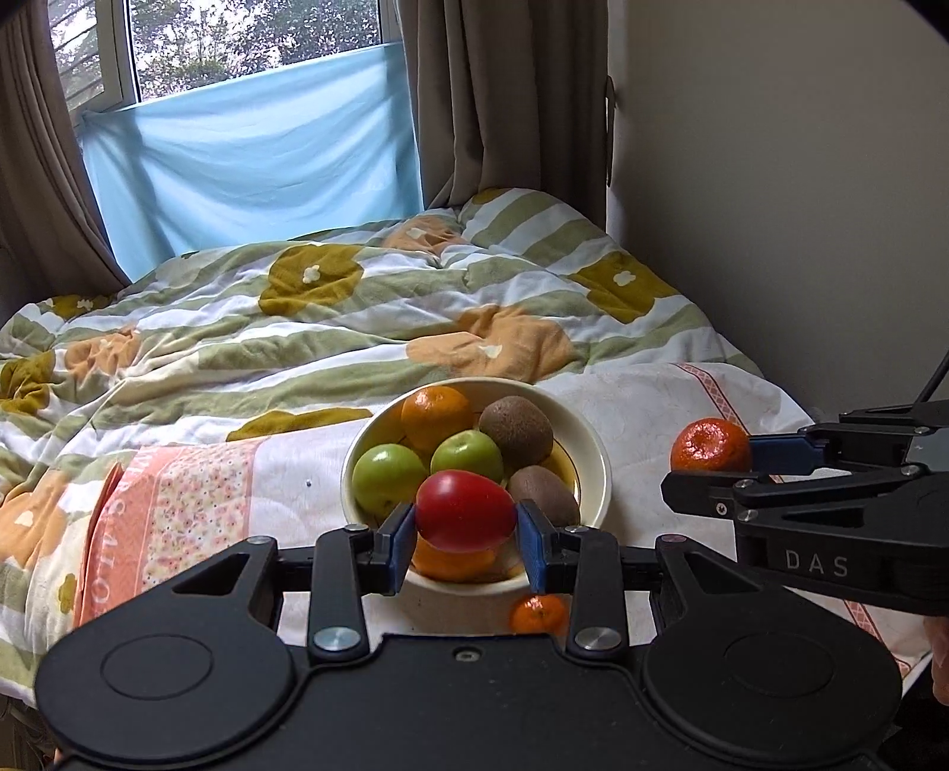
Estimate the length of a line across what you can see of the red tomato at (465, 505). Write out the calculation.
Real size ≈ 2.7 cm
Edges: (465, 471), (465, 551)
Apparent size = 551 - 471 = 80 px
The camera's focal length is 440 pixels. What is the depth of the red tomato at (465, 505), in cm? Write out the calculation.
Distance from the camera = focal length · real size / apparent size = 440 · 2.7 / 80 = 14.8 cm
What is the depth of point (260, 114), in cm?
108.0
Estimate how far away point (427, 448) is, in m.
0.35
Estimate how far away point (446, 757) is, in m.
0.04
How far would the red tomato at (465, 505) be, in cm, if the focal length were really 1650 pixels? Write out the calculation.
Distance from the camera = focal length · real size / apparent size = 1650 · 2.7 / 80 = 55.7 cm
